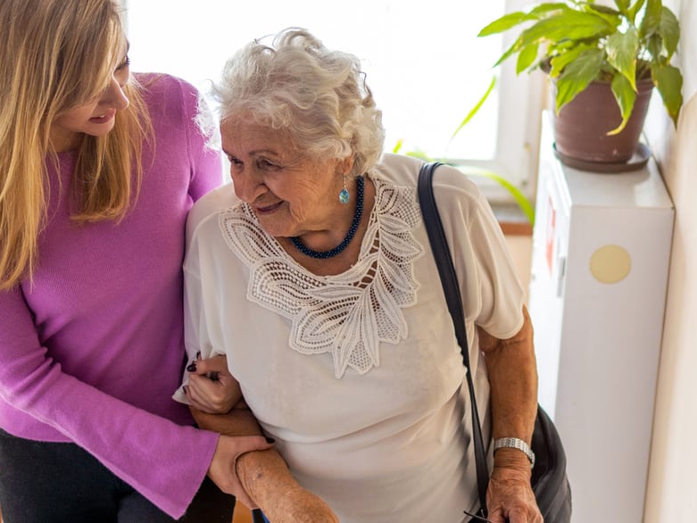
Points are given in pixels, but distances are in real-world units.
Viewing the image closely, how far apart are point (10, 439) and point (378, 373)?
546mm

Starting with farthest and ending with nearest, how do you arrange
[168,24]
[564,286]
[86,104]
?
[168,24] → [564,286] → [86,104]

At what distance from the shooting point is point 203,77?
4.47 metres

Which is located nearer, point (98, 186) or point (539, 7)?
point (98, 186)

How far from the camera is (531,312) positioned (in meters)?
3.40

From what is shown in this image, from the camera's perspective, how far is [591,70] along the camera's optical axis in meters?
2.66

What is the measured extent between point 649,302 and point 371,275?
3.63ft

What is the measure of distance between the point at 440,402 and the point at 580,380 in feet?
3.35

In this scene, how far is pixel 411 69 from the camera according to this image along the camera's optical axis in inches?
176

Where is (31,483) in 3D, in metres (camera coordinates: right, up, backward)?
(-0.45, -0.31, -1.94)

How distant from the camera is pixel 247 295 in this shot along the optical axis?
182 cm

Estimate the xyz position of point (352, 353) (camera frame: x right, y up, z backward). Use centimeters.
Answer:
(1, -12, -183)

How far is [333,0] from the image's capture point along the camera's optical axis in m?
4.43

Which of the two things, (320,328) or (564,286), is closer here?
(320,328)

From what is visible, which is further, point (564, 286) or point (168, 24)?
point (168, 24)

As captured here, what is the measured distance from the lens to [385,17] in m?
4.43

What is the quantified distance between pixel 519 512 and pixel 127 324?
61cm

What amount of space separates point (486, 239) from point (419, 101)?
8.73 feet

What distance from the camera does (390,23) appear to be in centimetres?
443

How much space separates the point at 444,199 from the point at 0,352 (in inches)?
24.6

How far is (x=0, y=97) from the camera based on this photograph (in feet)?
5.64

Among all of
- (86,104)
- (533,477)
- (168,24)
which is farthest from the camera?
(168,24)

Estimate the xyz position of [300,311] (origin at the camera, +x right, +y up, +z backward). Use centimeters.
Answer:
(-6, -7, -181)
